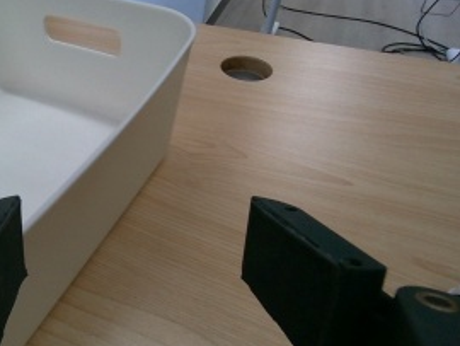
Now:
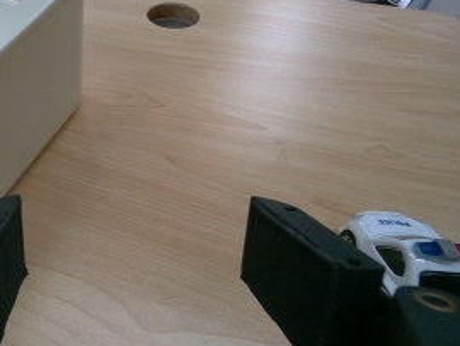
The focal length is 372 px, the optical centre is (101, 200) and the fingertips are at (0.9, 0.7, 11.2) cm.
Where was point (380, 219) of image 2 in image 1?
out of view
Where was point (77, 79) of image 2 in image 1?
[170, 129]
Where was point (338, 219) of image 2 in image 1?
[442, 281]
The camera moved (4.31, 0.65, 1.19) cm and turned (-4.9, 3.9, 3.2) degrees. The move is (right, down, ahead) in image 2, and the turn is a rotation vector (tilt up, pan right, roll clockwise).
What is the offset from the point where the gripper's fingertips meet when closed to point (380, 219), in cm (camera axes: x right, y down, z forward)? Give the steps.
In image 1: out of view, so can't triangulate
Depth by eye: about 18.6 cm
Right of the camera: about 14.1 cm
Down from the camera: about 0.9 cm
Offset = (right, down, depth) - fingertips = (14.1, 0.9, 18.6) - (0.9, 0.7, 11.2) = (13.2, 0.2, 7.4) cm
If I closed now, would that point be between the fingertips? no
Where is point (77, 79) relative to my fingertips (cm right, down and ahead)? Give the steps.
In image 1: (170, 129)
Lens distortion: small
Corrected for the turn = (170, 129) rotated by (4.9, -3.9, -3.2) degrees = (140, 93)
Parallax in x = 140 - 77 = 63 px
Pixels from centre = 140 - 101 = 39 px
Depth = (focal length * move right - pixels from centre * move ahead) / parallax = (372 * 4.31 - 39 * 1.19) / 63 = (1603.32 - 46.41) / 63 = 1556.91 / 63 = 24.7 cm
Right of the camera = (x - centre x) * depth / focal length = (77 - 101) * 24.7 / 372 = -1.6 cm
Down from the camera = (y - centre y) * depth / focal length = (79 - 200) * 24.7 / 372 = -8.0 cm
Offset = (right, down, depth) - fingertips = (-1.6, -8.0, 24.7) - (0.9, 0.7, 11.2) = (-2.5, -8.7, 13.5) cm
If I closed now, would that point be between the fingertips? no
